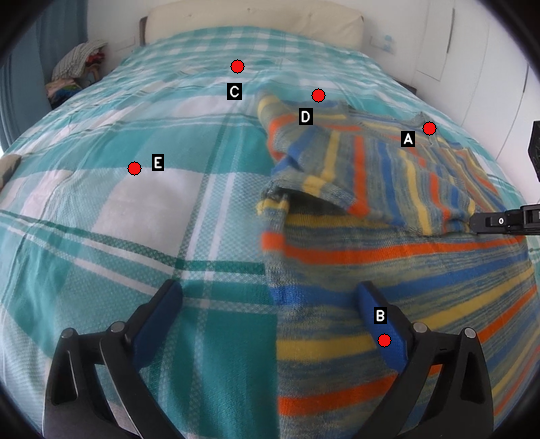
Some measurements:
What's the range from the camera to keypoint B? 67 mm
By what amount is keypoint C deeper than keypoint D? 244 mm
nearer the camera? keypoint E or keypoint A keypoint E
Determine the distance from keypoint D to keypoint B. 344 mm
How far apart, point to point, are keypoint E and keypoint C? 601 mm
